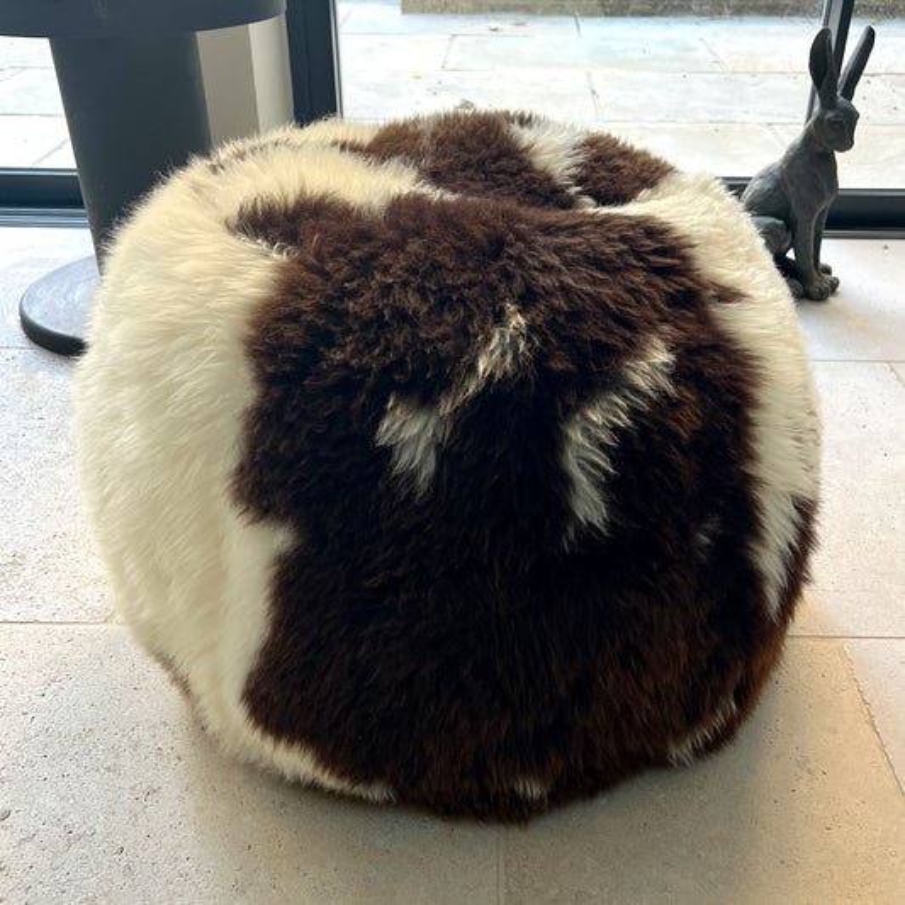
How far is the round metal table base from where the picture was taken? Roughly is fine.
1.76 meters.
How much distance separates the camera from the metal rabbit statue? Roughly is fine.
1.80 meters.
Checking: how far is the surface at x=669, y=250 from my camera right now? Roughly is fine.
1.12 meters.
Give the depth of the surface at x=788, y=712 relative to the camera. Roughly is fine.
1.21 meters.
